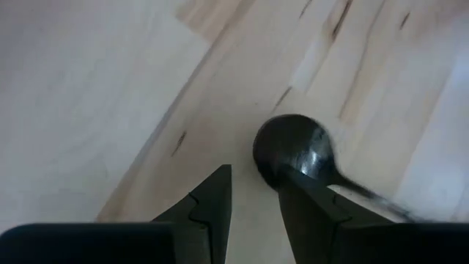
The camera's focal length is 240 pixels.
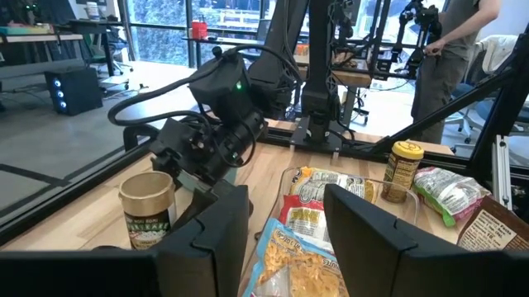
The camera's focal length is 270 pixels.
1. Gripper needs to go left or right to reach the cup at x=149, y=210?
left
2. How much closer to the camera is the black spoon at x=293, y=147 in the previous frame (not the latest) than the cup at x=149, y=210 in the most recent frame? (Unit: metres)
0.15
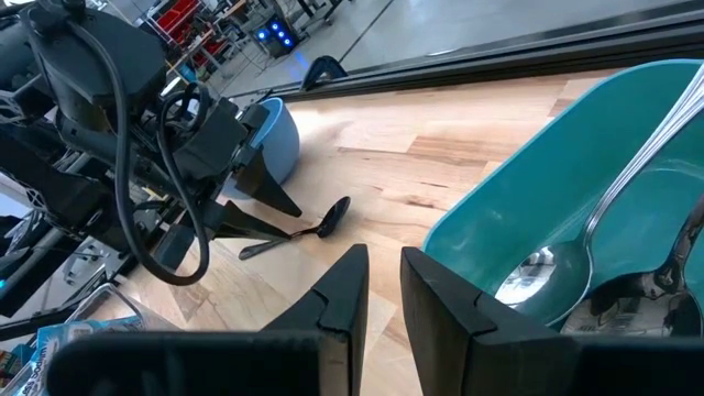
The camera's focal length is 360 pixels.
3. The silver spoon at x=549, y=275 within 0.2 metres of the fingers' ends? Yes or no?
yes
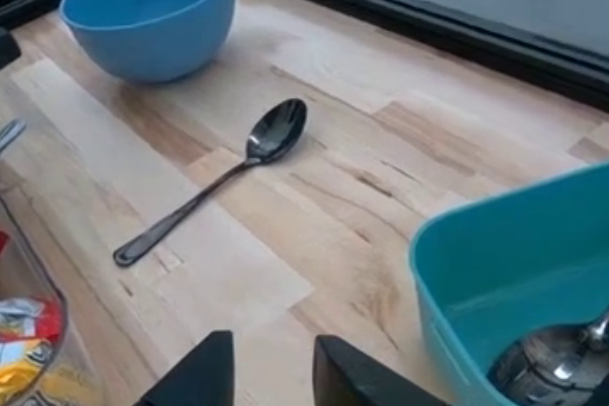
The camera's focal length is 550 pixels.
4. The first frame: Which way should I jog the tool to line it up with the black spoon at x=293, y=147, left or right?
right
